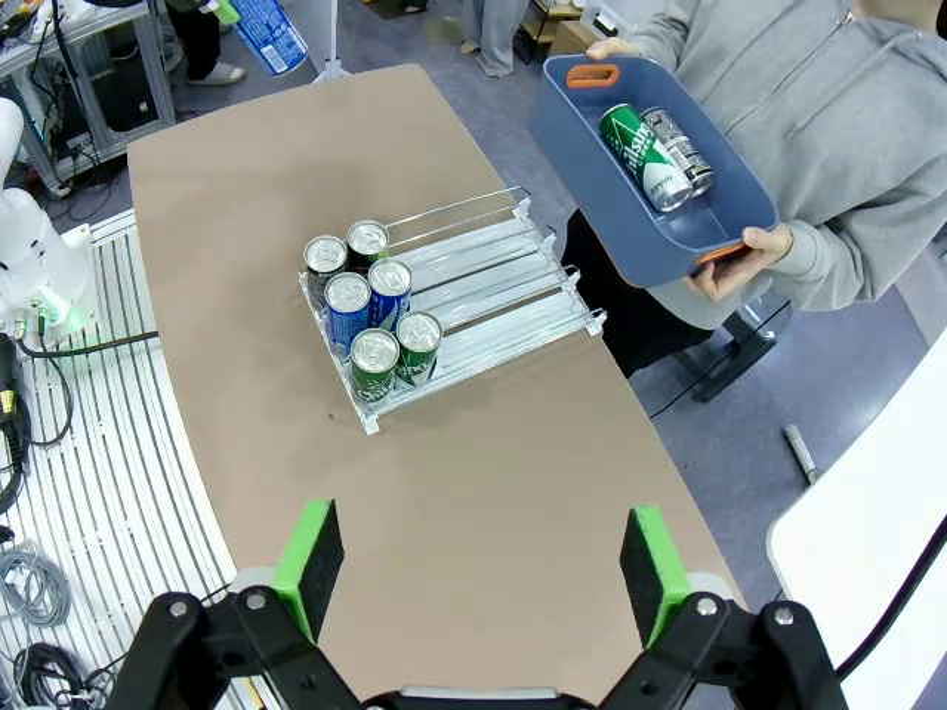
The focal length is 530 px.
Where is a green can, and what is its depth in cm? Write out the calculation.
Pixel: (373, 346)
Opposite edges: (351, 365), (395, 365)
Size in the image = 395 − 351 = 44 px
Real size ≈ 4.7 cm
Distance from the camera = focal length × real size ÷ size in the image = 530 × 4.7 ÷ 44 = 56.6 cm
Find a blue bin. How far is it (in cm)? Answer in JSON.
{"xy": [656, 247], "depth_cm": 49.3}
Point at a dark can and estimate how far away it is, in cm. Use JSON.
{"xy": [696, 166], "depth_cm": 56.0}
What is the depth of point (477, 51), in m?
2.272
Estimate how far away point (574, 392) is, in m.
0.744
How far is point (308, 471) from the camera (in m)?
0.637
